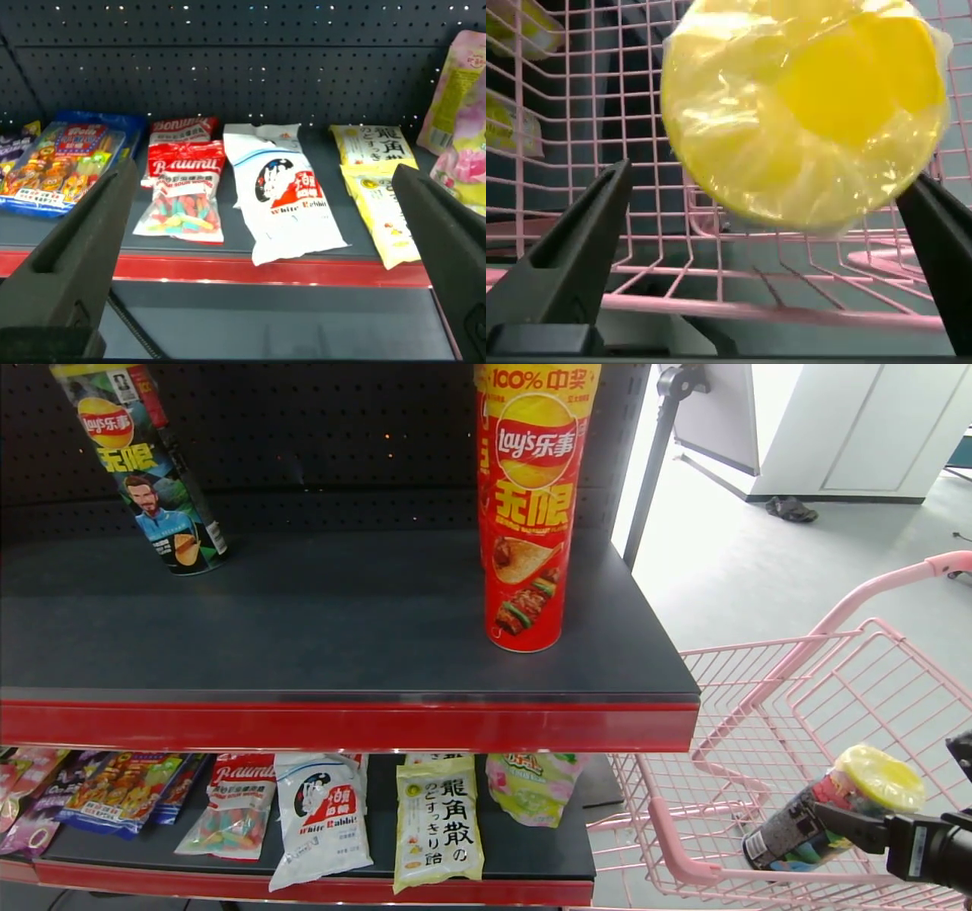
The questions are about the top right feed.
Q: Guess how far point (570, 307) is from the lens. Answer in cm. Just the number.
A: 7.4
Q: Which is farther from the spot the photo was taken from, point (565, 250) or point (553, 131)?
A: point (553, 131)
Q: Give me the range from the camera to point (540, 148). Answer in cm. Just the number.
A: 38.7
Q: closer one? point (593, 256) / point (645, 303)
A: point (593, 256)
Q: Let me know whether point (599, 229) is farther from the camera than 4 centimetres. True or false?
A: True.
